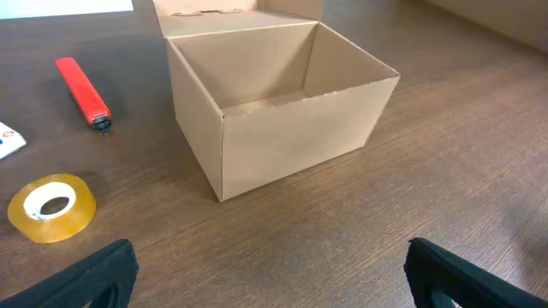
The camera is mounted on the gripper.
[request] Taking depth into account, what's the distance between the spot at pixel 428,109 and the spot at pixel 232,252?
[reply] roughly 370 mm
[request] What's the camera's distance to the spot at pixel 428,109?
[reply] roughly 429 mm
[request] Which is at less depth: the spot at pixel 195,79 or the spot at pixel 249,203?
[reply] the spot at pixel 195,79
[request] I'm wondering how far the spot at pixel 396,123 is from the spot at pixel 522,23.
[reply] roughly 657 mm
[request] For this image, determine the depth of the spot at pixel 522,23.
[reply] roughly 723 mm
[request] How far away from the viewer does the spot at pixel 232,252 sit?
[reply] roughly 232 mm
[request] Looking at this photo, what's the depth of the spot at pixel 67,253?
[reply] roughly 212 mm
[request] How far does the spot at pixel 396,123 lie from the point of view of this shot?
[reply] roughly 391 mm
